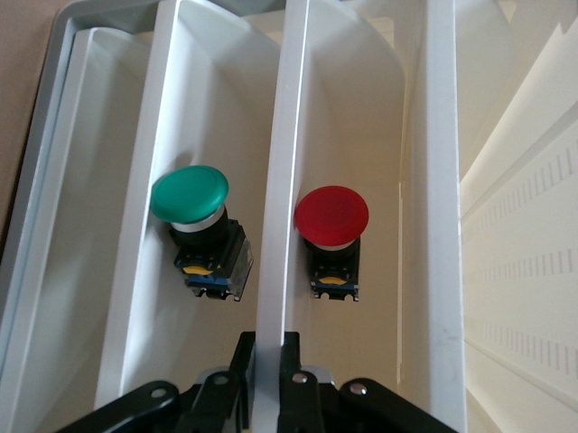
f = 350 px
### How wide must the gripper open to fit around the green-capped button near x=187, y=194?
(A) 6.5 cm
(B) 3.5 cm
(B) 3.5 cm

